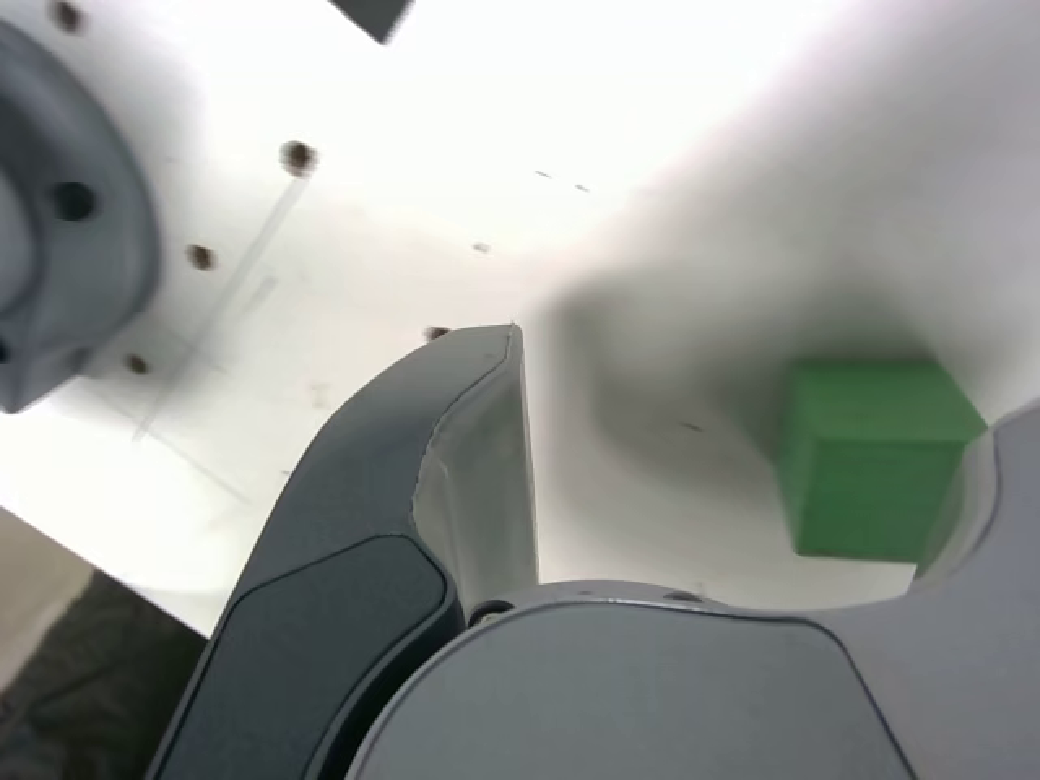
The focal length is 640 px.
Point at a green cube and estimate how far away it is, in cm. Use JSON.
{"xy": [879, 434], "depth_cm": 15.1}
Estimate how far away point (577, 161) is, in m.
0.166
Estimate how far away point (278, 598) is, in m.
0.070
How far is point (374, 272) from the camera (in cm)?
19.4
